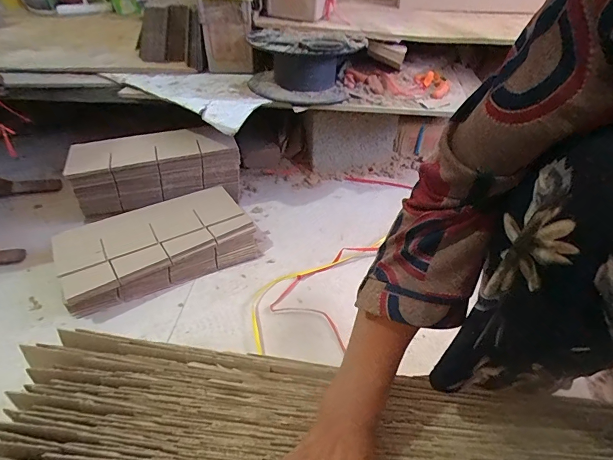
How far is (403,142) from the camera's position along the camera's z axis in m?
1.024

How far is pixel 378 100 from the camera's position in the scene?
79.7cm

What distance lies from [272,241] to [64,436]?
499 mm

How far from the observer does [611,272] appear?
0.706 feet

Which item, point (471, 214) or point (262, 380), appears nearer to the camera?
point (471, 214)

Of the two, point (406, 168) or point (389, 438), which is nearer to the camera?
point (389, 438)

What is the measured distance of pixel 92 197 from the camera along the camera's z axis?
788mm

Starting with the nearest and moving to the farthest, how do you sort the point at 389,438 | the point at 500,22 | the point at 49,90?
1. the point at 389,438
2. the point at 49,90
3. the point at 500,22

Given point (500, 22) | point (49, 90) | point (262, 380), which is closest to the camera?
point (262, 380)

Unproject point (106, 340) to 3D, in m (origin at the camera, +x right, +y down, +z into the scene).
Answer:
(-0.248, 0.138, 0.455)

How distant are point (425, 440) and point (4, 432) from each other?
0.433 metres

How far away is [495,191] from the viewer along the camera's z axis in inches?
10.28

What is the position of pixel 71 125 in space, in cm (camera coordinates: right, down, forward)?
(-62.4, -27.7, 97.1)

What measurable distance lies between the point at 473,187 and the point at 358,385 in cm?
20.5

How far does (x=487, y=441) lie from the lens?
37.6cm

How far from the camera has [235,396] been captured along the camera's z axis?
0.408 meters

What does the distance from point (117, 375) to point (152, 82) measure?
70.6cm

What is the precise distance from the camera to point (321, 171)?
1012 millimetres

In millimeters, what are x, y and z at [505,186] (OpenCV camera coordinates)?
(139, -30, 255)

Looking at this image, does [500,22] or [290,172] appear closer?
[290,172]

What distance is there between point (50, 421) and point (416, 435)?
0.381 metres

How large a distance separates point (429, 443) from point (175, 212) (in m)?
0.622

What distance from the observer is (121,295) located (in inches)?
25.77
